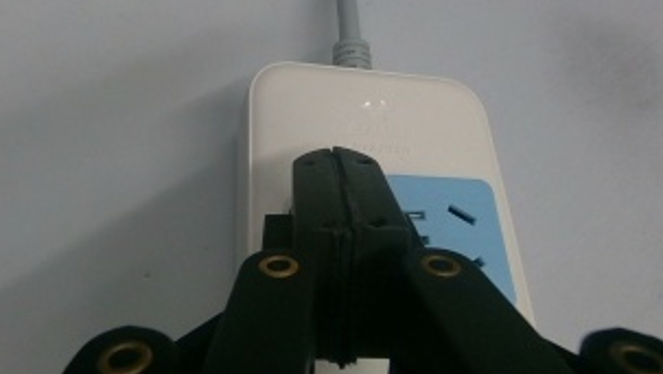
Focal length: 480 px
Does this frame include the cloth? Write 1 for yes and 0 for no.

0

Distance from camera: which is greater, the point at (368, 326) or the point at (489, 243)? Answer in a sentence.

Of the point at (368, 326) and the point at (489, 243), the more remote from the camera is the point at (489, 243).

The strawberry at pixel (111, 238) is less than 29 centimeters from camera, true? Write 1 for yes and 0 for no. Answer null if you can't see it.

null

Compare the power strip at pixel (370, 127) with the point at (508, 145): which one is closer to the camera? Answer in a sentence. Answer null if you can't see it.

Between the power strip at pixel (370, 127) and the point at (508, 145), the one more in the foreground is the power strip at pixel (370, 127).

